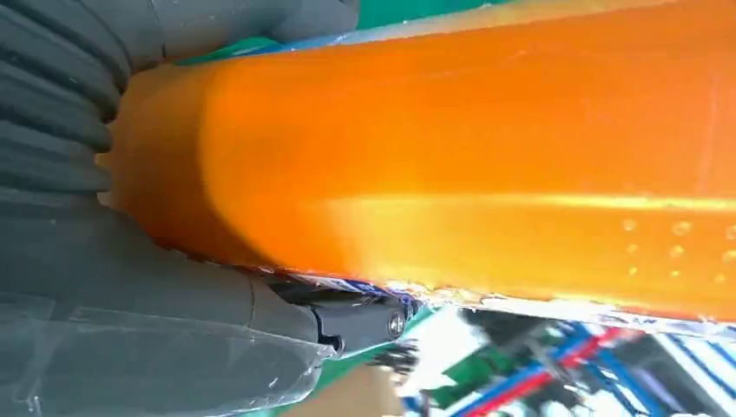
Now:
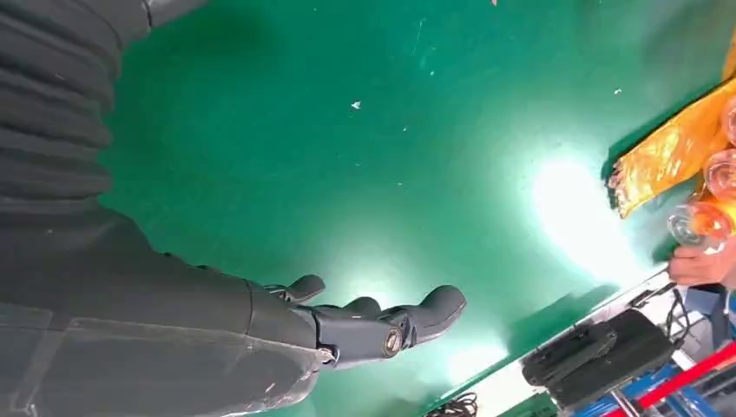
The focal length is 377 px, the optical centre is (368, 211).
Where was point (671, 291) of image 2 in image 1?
hidden
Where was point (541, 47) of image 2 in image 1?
out of view
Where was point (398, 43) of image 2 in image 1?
out of view
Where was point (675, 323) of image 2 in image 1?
hidden
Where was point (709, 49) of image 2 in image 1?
out of view
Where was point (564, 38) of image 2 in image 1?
out of view
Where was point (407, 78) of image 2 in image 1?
out of view
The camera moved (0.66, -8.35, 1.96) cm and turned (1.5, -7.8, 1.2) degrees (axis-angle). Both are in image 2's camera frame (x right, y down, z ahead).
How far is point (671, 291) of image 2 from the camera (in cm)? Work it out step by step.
Match in image 1: hidden, so can't triangulate
Estimated depth ≈ 82.6 cm
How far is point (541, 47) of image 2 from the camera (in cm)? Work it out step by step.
Match in image 1: out of view, so can't triangulate
Estimated depth ≈ 22.1 cm
